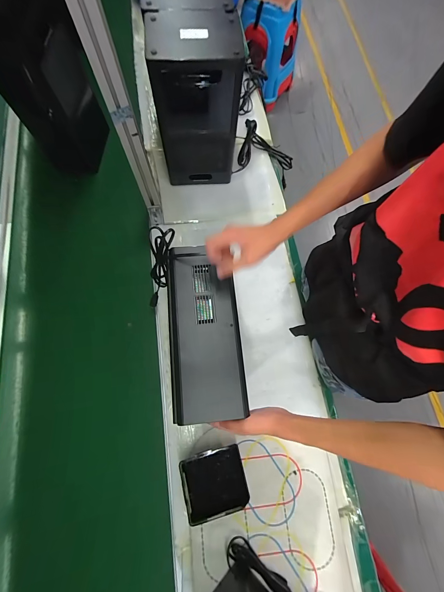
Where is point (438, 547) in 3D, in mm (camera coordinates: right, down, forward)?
(1137, 1323, 1375)

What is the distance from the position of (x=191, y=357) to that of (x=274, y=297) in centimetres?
33.6

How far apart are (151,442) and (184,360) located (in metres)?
0.798

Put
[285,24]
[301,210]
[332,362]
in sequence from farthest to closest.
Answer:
1. [285,24]
2. [332,362]
3. [301,210]

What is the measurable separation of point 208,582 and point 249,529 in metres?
0.128

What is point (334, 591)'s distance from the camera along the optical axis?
1.848 feet

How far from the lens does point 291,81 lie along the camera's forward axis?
6.119 feet

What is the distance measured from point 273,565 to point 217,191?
96.6 centimetres

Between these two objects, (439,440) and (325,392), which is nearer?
(439,440)

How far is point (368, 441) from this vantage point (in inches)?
14.53

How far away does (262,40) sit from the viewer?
5.242ft

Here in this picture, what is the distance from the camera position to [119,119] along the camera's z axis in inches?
20.19

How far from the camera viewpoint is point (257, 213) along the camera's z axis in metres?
0.836

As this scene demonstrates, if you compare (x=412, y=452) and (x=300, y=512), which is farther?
(x=300, y=512)

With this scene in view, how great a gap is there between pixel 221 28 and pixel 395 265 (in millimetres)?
576

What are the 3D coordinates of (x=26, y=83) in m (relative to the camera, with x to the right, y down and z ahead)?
(-0.442, -0.479, 0.591)

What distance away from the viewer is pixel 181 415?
0.475 metres

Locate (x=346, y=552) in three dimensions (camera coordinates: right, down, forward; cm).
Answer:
(28.2, 57.9, 59.1)

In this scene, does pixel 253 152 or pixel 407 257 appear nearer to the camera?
pixel 407 257

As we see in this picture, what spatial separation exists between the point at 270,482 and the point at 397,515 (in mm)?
1446

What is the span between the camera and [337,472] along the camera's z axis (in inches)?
25.10

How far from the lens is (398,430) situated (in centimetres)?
35.9

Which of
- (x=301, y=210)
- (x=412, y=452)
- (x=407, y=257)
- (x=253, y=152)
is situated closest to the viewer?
(x=407, y=257)
